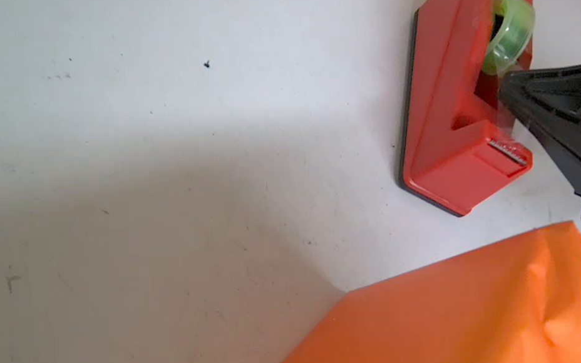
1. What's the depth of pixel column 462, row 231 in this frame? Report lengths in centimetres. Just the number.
29.0
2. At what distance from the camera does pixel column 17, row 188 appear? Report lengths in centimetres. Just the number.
18.4
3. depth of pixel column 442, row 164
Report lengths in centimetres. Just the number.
24.8
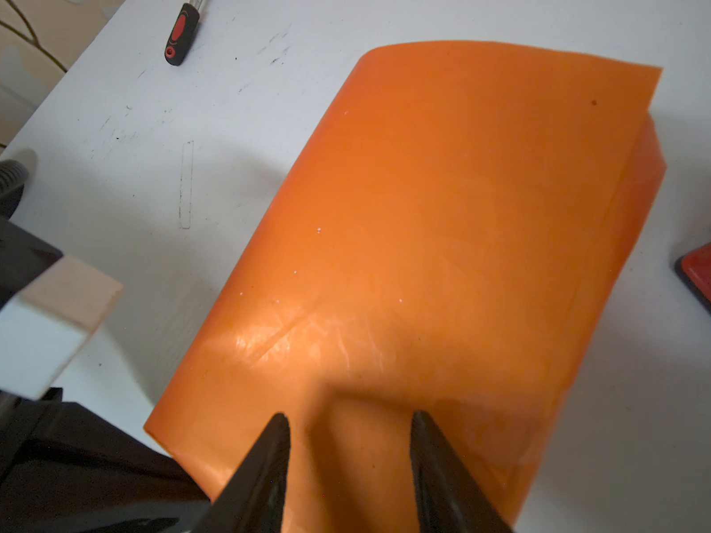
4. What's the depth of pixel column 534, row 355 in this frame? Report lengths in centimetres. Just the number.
9.3
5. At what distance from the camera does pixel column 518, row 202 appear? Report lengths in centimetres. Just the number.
10.5
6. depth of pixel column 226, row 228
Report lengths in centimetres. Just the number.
24.2
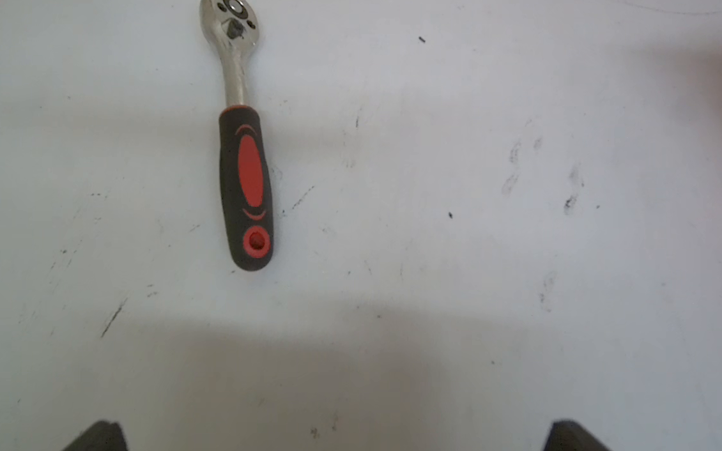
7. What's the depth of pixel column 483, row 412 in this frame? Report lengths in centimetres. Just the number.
14.3
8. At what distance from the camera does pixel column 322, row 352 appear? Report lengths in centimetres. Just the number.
15.0
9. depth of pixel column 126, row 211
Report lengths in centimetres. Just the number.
17.2
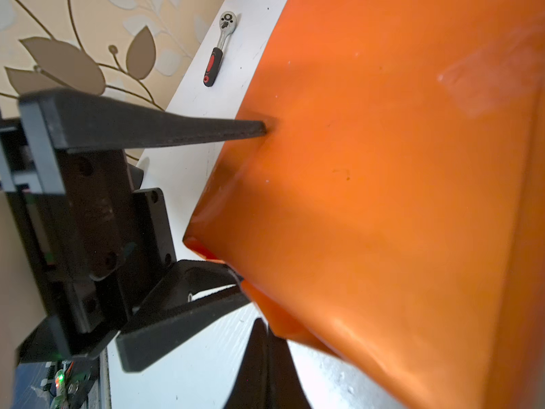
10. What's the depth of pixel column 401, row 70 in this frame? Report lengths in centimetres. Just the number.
7.3
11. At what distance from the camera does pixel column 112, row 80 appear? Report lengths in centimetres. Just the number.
51.7
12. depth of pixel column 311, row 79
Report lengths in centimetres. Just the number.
10.2
